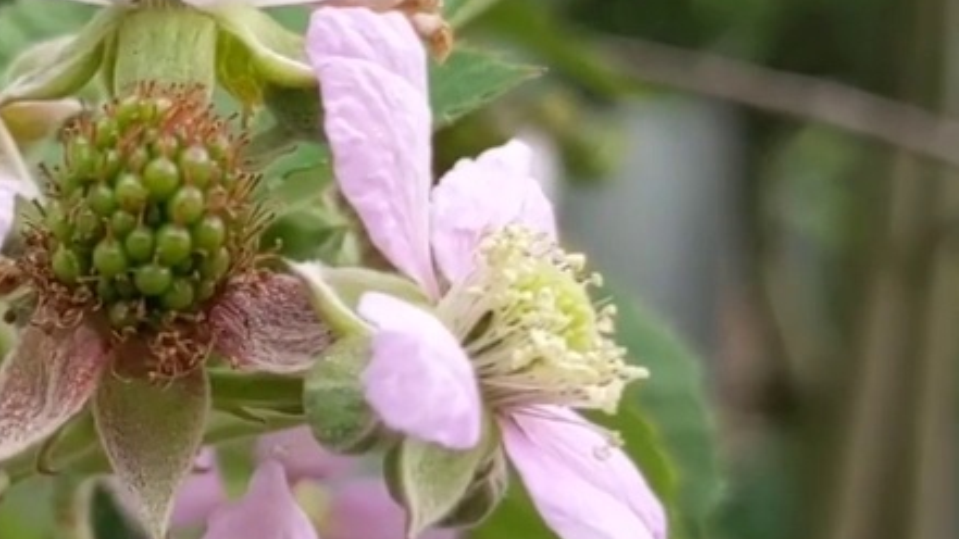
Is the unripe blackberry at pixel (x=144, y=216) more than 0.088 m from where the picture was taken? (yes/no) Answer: Yes
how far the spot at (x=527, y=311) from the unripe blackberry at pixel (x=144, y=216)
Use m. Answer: 0.022 m
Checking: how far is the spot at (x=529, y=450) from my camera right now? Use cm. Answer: 13.0 cm
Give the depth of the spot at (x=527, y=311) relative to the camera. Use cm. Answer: 13.4 cm
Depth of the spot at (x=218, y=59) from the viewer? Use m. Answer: 0.133 m
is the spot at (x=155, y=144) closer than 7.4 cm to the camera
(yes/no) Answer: No
